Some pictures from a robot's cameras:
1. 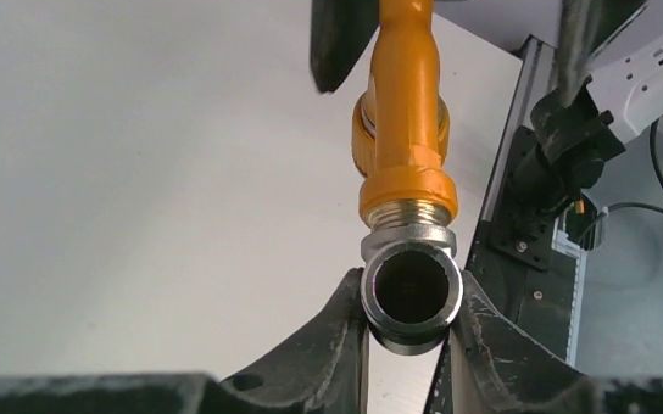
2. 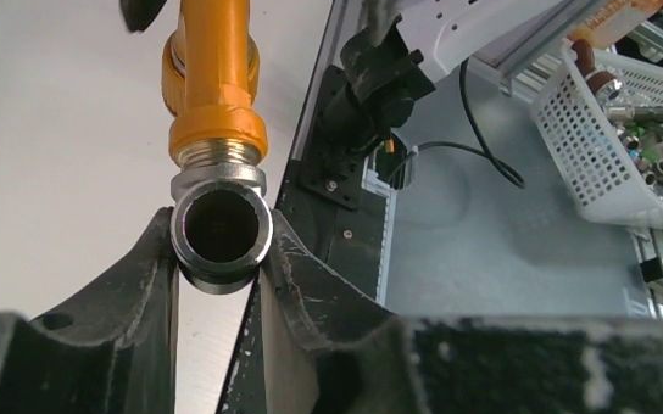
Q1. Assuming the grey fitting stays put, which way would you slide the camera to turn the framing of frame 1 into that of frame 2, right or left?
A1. right

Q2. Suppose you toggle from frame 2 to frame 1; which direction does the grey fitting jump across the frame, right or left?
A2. right

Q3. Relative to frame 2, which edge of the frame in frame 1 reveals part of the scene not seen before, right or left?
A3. left

